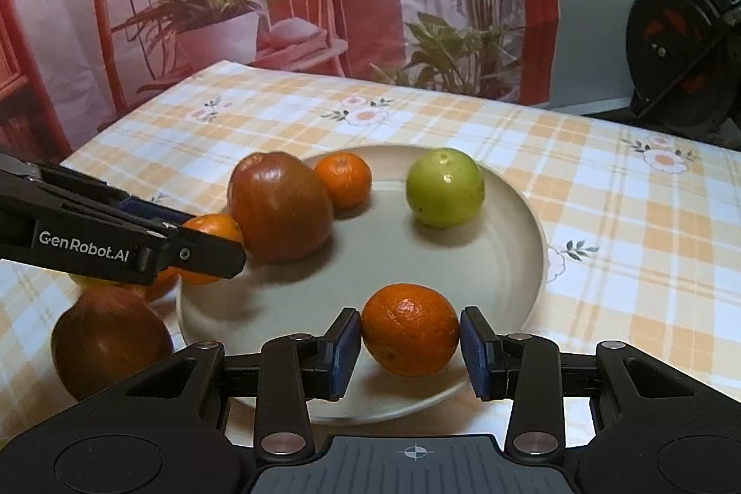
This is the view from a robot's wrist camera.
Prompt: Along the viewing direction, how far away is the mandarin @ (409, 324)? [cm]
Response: Approx. 13.5 cm

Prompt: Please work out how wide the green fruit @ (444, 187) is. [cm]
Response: Approx. 4.4 cm

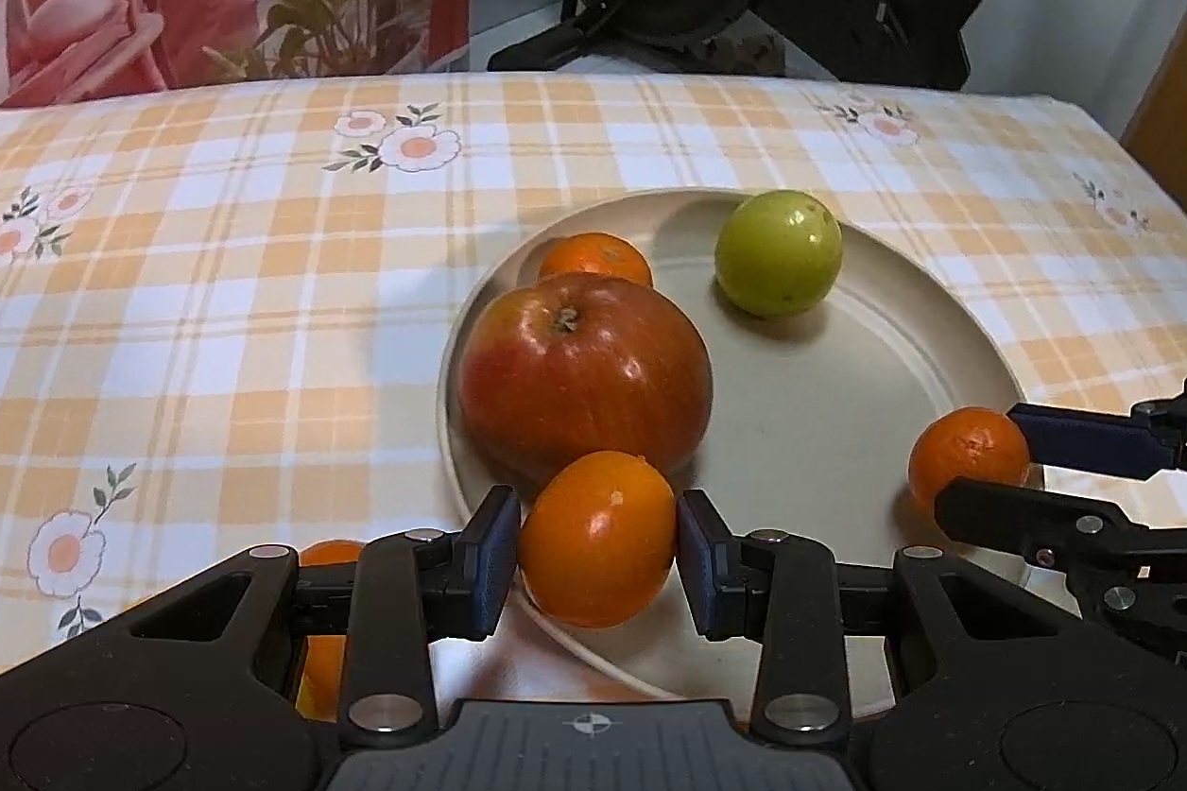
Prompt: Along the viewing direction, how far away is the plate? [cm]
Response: Approx. 23.8 cm

